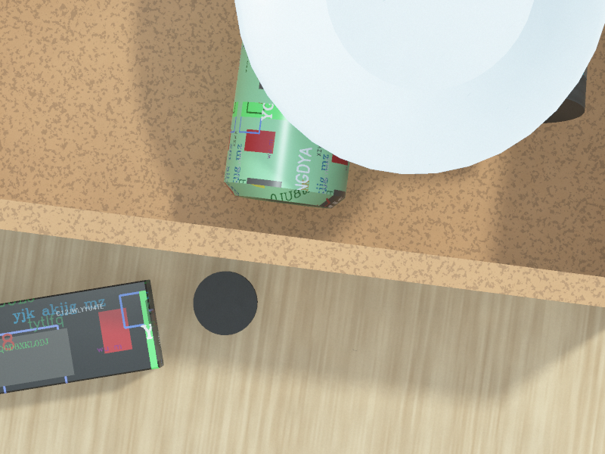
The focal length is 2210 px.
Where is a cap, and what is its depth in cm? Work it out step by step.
Pixel: (224, 303)
Endpoints: (193, 303), (257, 303)
Size in the image = 257 - 193 = 64 px
True size ≈ 3.3 cm
Distance from the camera = focal length × true size / size in the image = 2210 × 3.3 / 64 = 114.0 cm
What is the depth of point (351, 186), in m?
1.138
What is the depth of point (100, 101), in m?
1.139
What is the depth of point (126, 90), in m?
1.139
